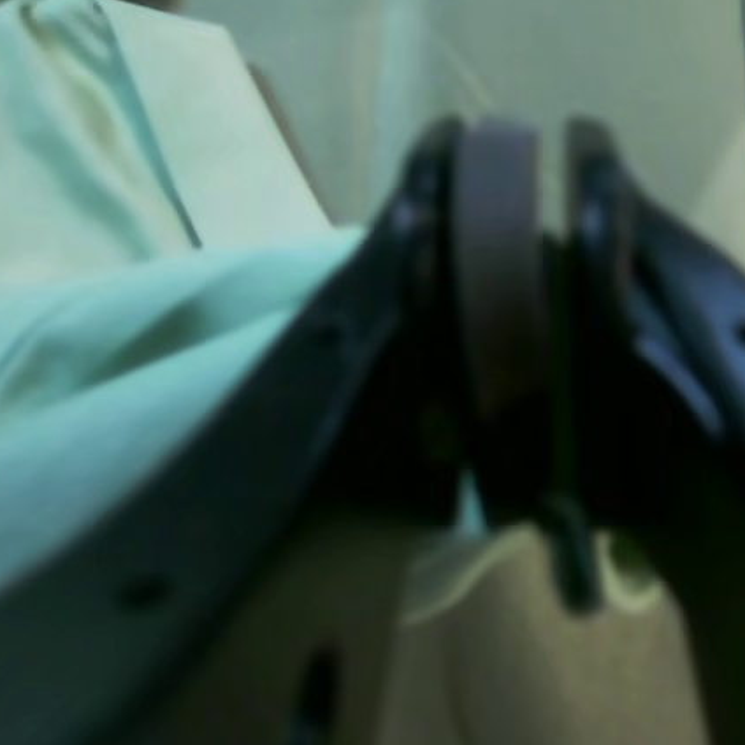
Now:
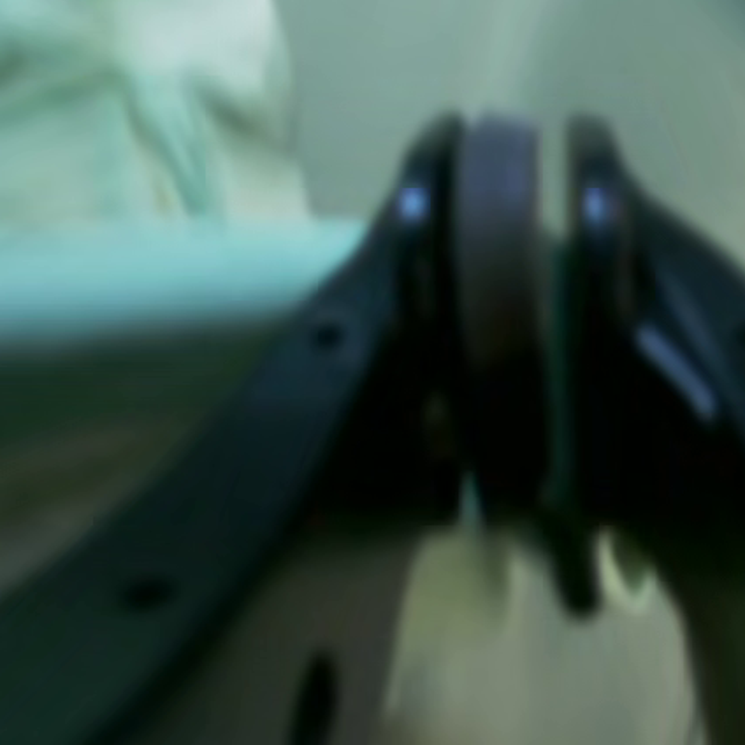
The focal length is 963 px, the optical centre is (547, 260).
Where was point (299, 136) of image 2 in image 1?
[214, 0]
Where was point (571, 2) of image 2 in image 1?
out of view
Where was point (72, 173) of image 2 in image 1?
out of view
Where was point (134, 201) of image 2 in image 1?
[59, 106]
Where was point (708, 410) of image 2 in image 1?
on the gripper
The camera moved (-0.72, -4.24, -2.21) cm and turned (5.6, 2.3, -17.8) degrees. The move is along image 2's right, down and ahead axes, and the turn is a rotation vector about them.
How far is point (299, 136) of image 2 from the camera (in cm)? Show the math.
In image 1: (214, 0)
Lens distortion: small
With the camera's turn undone = (214, 0) rotated by (-5.6, -2.3, 17.8) degrees = (260, 1)
Disparity in y = 1 - 136 = -135 px
Pixels from centre = 1 - 260 = -259 px
Depth = (focal length · move down - pixels from centre · move ahead) / disparity = (963 · (-4.24) - (-259) · (-2.21)) / (-135) = (-4083.12 - 572.39) / (-135) = -4655.51 / (-135) = 34.5 cm
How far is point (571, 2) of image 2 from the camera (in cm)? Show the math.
In image 1: out of view, so can't triangulate
Depth by eye ≈ 40.8 cm
